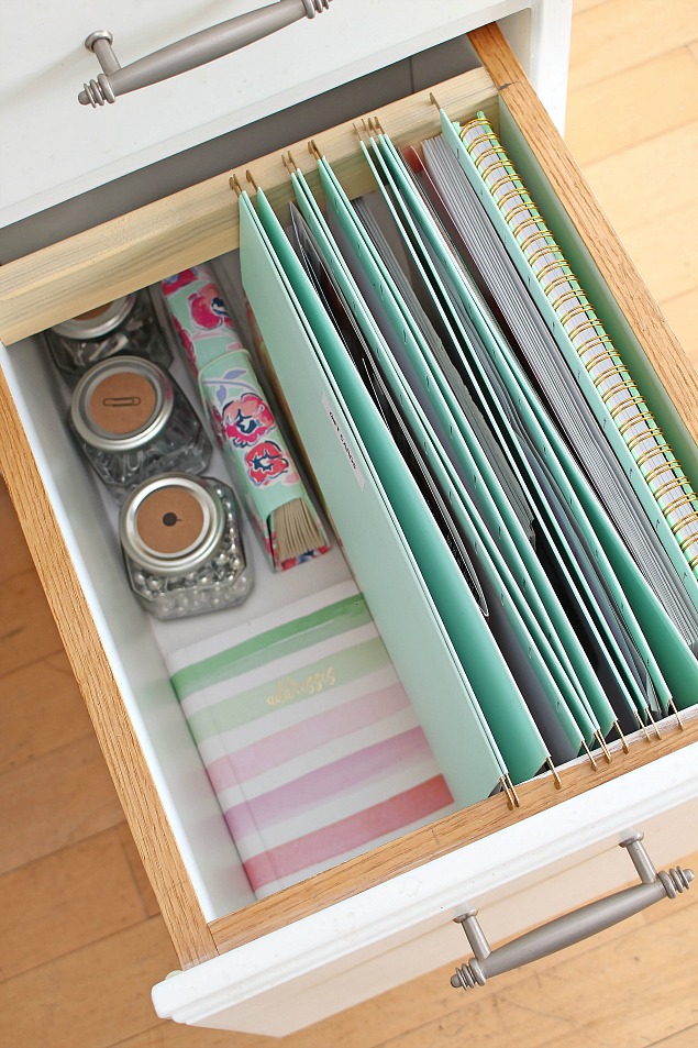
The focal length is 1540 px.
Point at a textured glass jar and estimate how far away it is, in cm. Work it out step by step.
Position in the image: (184, 545)
Endpoints: (162, 475), (205, 611)
Apparent size = √((205 - 162)² + (611 - 475)²) = 143 px
Real size ≈ 7.3 cm
Distance from the camera = focal length · real size / apparent size = 1540 · 7.3 / 143 = 78.6 cm
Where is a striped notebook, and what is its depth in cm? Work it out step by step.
Position in the image: (309, 738)
Endpoints: (265, 615), (351, 857)
Apparent size = √((351 - 265)² + (857 - 615)²) = 257 px
Real size ≈ 13.1 cm
Distance from the camera = focal length · real size / apparent size = 1540 · 13.1 / 257 = 78.5 cm
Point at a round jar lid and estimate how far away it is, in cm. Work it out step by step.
Position in the image: (172, 524)
Endpoints: (124, 552), (215, 497)
Apparent size = √((215 - 124)² + (552 - 497)²) = 106 px
Real size ≈ 5.4 cm
Distance from the camera = focal length · real size / apparent size = 1540 · 5.4 / 106 = 78.5 cm
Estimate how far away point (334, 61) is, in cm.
66.6
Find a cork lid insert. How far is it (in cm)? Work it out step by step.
Position in the image: (170, 520)
Endpoints: (139, 537), (201, 506)
Apparent size = √((201 - 139)² + (537 - 506)²) = 69 px
Real size ≈ 3.5 cm
Distance from the camera = focal length · real size / apparent size = 1540 · 3.5 / 69 = 78.1 cm
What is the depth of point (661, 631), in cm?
61.5
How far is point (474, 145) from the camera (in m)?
0.68
